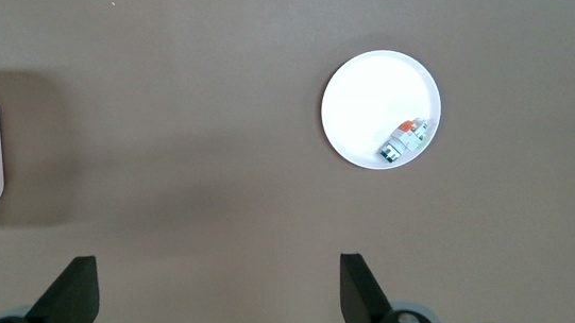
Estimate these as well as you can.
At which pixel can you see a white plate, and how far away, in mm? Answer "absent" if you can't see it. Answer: (361, 106), 645mm
